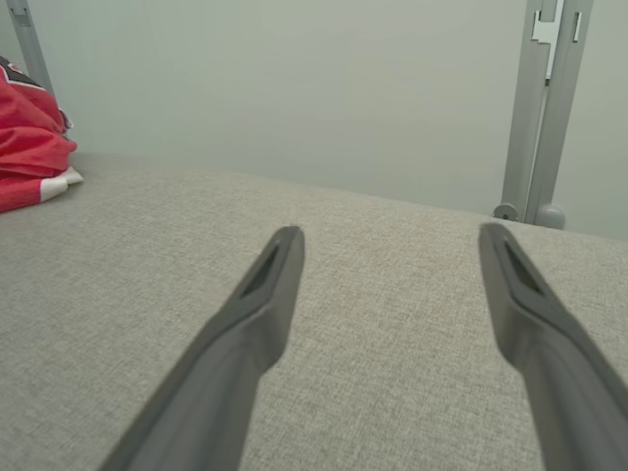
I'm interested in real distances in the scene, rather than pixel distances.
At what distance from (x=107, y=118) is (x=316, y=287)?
0.755m

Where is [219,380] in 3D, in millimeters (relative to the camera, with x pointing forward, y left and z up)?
(74, 15, -23)

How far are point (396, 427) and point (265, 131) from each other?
0.593m

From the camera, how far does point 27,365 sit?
0.220 meters

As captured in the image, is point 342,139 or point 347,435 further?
point 342,139

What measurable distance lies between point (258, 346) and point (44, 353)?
0.602 feet

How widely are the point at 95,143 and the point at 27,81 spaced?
1.666ft

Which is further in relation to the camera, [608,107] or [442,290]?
[608,107]

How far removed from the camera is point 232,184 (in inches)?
15.35

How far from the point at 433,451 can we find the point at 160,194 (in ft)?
0.978

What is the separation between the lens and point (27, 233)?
332 millimetres

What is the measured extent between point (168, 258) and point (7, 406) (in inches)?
4.38

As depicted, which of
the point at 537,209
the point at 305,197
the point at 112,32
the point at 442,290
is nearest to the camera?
the point at 442,290

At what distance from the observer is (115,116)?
840 millimetres

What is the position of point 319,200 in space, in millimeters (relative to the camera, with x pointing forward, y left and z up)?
(350, -5, 27)

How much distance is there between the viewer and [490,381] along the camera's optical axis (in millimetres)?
184

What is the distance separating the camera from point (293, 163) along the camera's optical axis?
70.8cm

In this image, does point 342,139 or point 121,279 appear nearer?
point 121,279

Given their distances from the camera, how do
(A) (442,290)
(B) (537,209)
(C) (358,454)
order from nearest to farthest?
1. (C) (358,454)
2. (A) (442,290)
3. (B) (537,209)

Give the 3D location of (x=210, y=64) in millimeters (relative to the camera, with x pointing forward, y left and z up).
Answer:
(685, 159, 266)

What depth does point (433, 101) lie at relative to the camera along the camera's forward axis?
56.0 centimetres

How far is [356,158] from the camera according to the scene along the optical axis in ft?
2.140

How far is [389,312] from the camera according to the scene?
0.227 metres
